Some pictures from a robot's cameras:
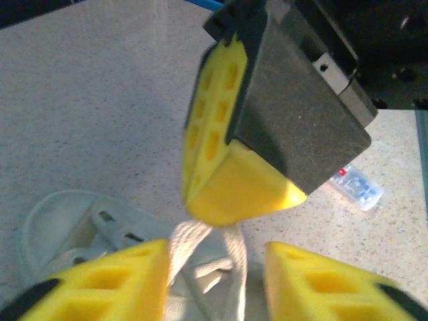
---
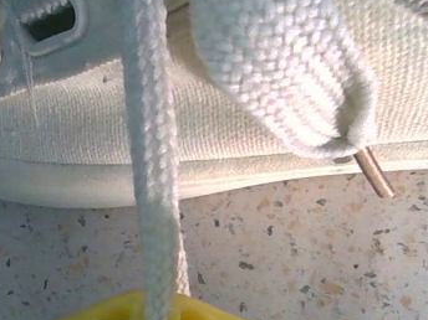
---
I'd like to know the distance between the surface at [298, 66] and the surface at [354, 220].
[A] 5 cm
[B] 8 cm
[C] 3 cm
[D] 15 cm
B
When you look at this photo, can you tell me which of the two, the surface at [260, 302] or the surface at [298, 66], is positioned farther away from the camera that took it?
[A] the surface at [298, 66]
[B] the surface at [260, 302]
B
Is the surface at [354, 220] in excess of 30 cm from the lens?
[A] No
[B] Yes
A
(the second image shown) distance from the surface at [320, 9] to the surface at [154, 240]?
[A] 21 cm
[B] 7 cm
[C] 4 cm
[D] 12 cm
C
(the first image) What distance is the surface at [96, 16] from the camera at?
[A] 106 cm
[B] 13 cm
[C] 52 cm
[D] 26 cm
C
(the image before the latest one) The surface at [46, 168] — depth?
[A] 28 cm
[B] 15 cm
A
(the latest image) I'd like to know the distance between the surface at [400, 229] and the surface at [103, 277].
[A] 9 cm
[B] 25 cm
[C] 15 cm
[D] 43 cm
A
